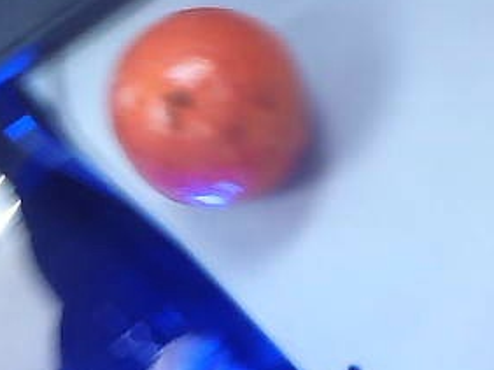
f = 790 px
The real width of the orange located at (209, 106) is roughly three inches.
